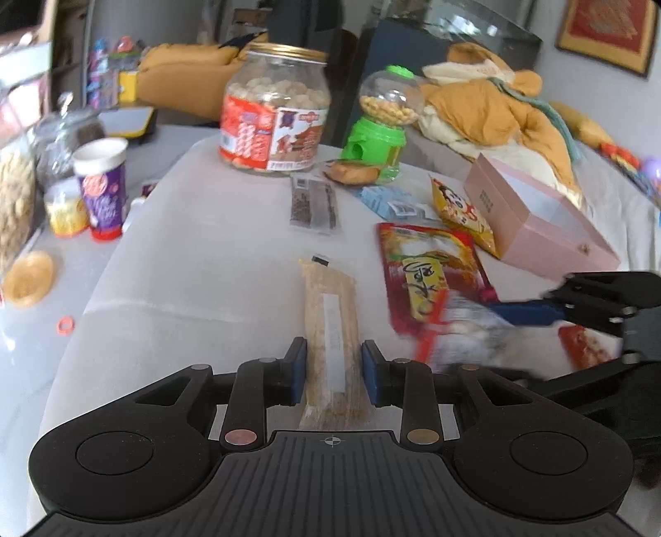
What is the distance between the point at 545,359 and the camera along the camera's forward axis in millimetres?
206

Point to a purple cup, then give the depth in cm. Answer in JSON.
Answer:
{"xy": [103, 190], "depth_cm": 29.5}

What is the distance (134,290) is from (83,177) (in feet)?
0.782

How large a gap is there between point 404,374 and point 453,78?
1301 mm

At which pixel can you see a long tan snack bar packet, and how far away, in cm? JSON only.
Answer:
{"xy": [330, 313], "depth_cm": 15.6}

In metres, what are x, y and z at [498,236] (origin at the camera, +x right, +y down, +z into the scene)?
(0.192, -0.041, 0.319)

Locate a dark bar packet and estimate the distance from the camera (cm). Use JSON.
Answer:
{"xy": [313, 203], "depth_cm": 27.2}

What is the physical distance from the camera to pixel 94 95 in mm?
1645

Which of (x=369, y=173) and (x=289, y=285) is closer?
(x=289, y=285)

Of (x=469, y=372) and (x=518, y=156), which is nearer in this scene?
(x=469, y=372)

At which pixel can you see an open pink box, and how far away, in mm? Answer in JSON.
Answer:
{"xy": [537, 223], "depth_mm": 270}

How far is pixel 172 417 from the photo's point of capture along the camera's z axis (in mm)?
62

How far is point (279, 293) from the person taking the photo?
195 millimetres

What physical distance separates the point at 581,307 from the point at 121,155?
46.5 centimetres

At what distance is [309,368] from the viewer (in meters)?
0.132

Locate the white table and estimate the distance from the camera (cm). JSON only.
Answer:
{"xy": [206, 269], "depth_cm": 19.5}

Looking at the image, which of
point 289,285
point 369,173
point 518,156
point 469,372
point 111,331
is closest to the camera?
point 469,372

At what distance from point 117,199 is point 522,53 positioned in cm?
210.3

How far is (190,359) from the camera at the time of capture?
14.5 cm

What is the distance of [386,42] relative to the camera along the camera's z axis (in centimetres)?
116.9

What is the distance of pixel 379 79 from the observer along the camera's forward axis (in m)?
0.322

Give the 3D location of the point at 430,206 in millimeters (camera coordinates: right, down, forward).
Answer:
(106, -71, 317)

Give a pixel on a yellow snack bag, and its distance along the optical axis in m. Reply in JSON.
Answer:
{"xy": [462, 215], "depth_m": 0.296}
